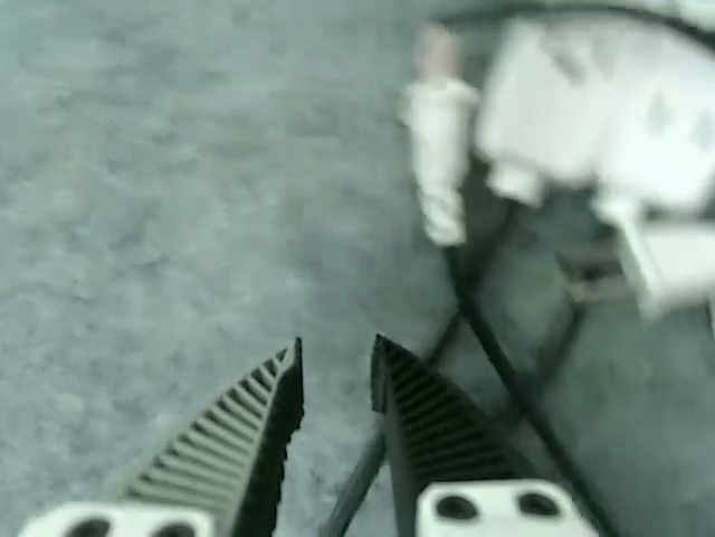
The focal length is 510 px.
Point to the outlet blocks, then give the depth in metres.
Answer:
[581,101], 0.106 metres

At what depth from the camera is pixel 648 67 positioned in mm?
102

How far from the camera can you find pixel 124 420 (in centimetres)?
13.3

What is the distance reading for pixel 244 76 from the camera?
0.428 feet

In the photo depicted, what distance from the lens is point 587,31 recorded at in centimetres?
10.3

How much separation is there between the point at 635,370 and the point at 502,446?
6.1 centimetres

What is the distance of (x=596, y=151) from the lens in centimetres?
10.8

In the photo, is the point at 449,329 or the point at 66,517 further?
the point at 449,329

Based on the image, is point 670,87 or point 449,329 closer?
point 670,87

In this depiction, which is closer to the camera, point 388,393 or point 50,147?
point 388,393

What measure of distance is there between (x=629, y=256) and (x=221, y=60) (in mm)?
108

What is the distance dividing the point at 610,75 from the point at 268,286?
90 millimetres

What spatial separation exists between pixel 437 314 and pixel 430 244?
0.058 feet

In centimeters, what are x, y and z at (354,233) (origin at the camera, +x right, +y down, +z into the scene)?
(0.2, -0.8, 12.8)

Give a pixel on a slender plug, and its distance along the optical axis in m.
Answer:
(438, 168), 0.111 m

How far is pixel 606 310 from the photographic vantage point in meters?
0.125

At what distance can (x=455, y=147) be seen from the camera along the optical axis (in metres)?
0.112

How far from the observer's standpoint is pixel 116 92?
0.434ft

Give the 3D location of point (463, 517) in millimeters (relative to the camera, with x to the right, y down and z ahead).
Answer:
(16, 35, 70)
